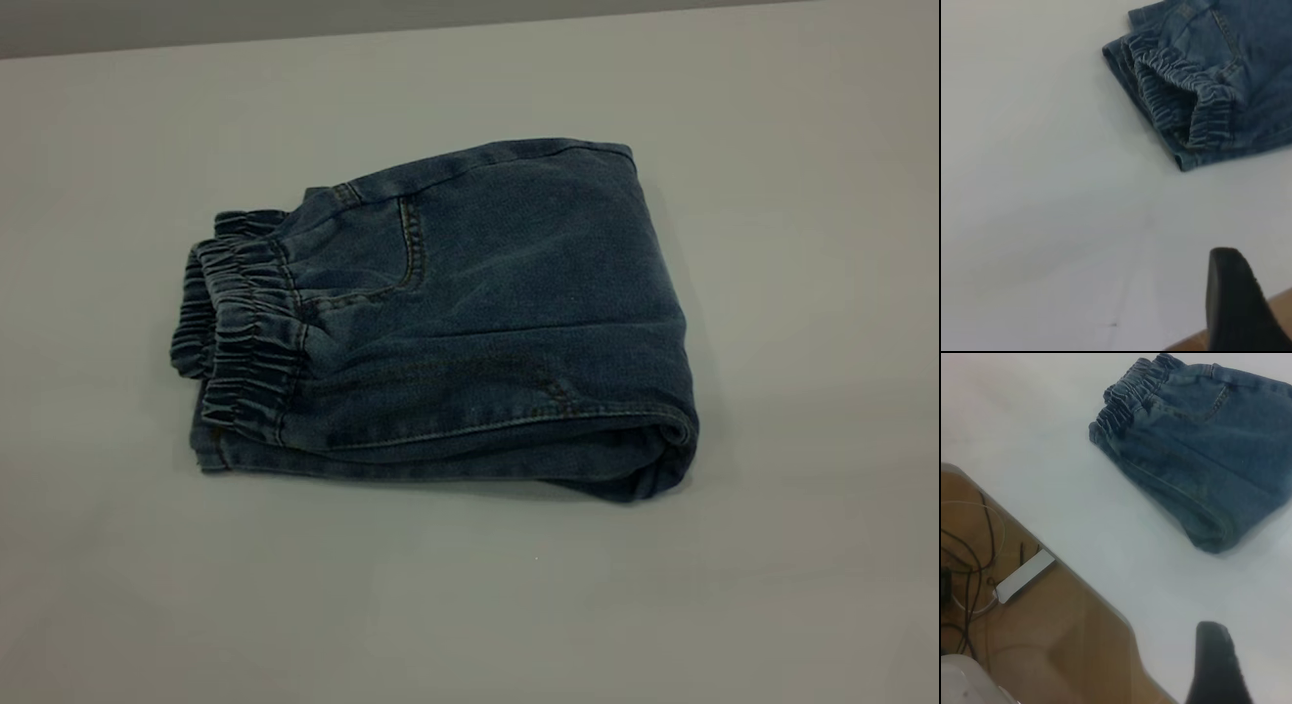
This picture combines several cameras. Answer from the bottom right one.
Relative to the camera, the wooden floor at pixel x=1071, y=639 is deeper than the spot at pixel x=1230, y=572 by 0.94 m.
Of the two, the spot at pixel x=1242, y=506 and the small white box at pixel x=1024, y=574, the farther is the small white box at pixel x=1024, y=574.
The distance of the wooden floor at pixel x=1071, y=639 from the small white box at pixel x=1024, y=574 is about 0.28 m.
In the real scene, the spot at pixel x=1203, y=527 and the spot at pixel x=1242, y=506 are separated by 0.05 m, point to point.
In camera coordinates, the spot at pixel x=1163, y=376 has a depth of 0.57 m.
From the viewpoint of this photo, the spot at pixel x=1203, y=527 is 0.47 m away.
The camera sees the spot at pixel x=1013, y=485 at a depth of 0.57 m.
